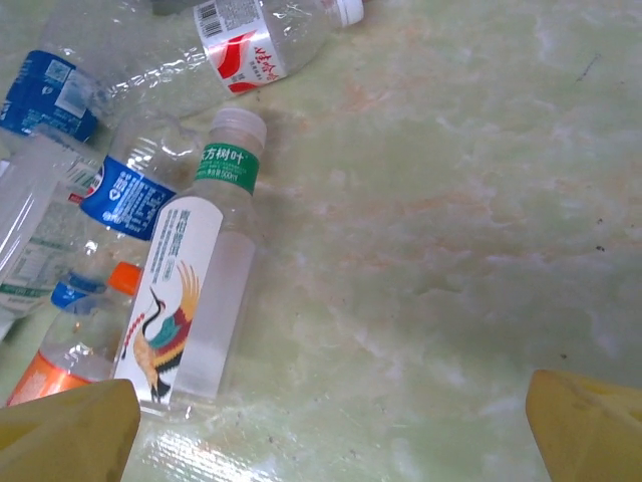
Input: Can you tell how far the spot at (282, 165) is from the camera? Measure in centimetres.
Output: 30.7 cm.
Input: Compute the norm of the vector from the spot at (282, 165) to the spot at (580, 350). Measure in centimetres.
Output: 23.5 cm.
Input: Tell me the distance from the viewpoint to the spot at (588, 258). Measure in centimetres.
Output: 24.0 cm.
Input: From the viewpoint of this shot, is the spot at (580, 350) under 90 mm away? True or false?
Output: False.
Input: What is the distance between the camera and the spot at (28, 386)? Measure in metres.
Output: 0.230 m.
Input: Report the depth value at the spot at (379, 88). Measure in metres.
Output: 0.308 m.
